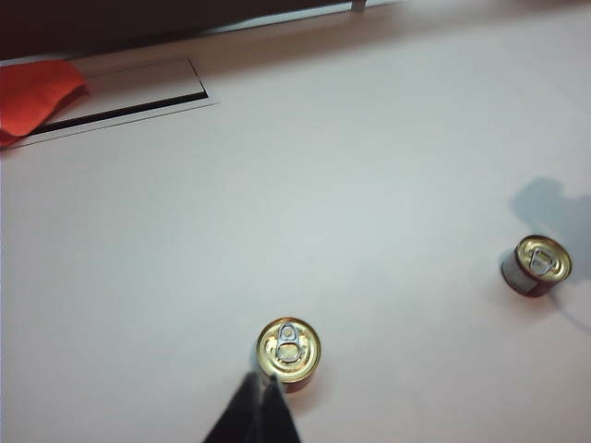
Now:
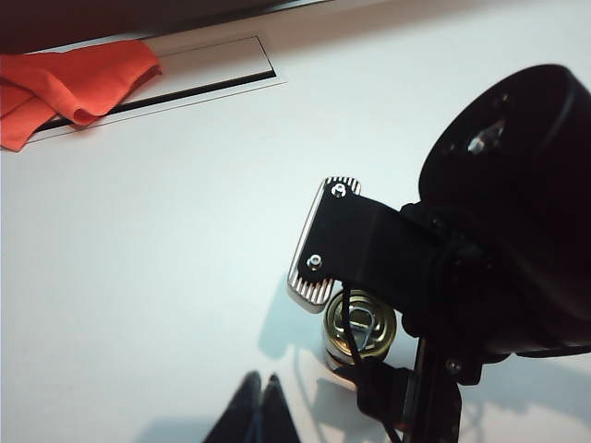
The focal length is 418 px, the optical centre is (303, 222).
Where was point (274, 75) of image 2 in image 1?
[206, 96]
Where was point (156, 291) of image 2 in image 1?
[81, 315]
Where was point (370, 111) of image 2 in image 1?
[301, 131]
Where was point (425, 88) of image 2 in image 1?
[351, 110]
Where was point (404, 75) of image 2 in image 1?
[332, 98]
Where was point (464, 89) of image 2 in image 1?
[387, 111]
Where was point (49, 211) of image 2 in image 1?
out of view
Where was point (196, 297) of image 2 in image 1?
[125, 320]
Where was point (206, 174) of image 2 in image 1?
[136, 194]
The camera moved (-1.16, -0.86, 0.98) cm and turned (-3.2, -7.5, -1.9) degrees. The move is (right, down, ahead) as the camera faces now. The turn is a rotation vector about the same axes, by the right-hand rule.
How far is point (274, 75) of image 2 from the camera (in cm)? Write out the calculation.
In image 1: (206, 96)
Lens distortion: small
With the camera's turn undone = (206, 96) rotated by (3.2, 7.5, 1.9) degrees = (266, 71)
Shift in x = 266 − 274 = -8 px, too small to triangulate
Depth by eye ≈ 57.4 cm
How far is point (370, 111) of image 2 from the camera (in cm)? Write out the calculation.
In image 1: (301, 131)
Lens distortion: small
With the camera's turn undone = (301, 131) rotated by (3.2, 7.5, 1.9) degrees = (360, 106)
Shift in x = 360 − 370 = -10 px
Pixels from centre = 360 − 303 = 57 px
Depth = (focal length × move right − pixels from centre × move ahead) / shift = (418 × (-1.16) − 57 × 0.98) / (-10) = (-484.88 − 55.86) / (-10) = -540.74 / (-10) = 54.1 cm
